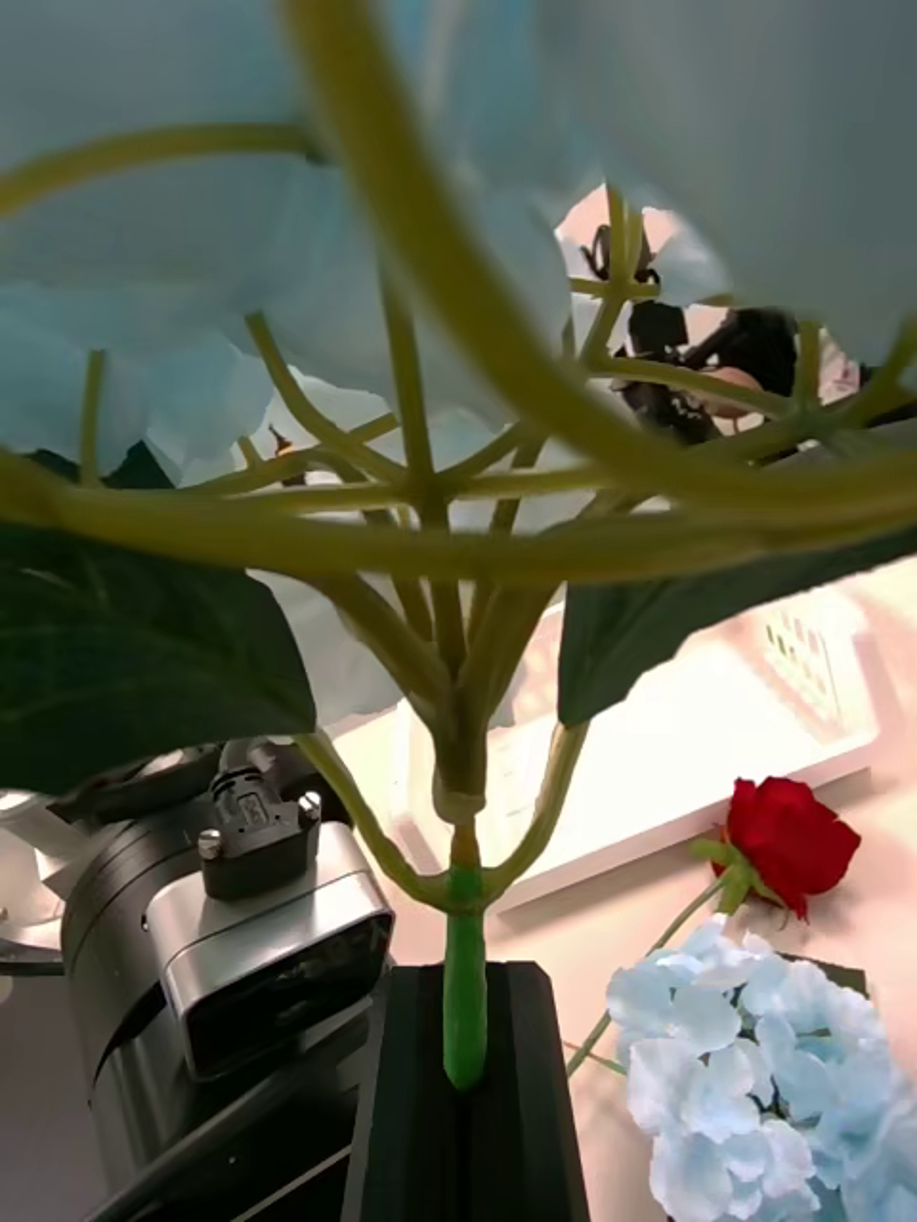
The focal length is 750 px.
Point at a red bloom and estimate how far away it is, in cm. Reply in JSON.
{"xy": [791, 842], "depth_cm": 45.7}
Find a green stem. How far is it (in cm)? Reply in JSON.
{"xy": [587, 1045], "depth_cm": 45.6}
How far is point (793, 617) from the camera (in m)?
0.599
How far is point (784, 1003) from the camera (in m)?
0.340
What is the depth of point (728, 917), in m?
0.491
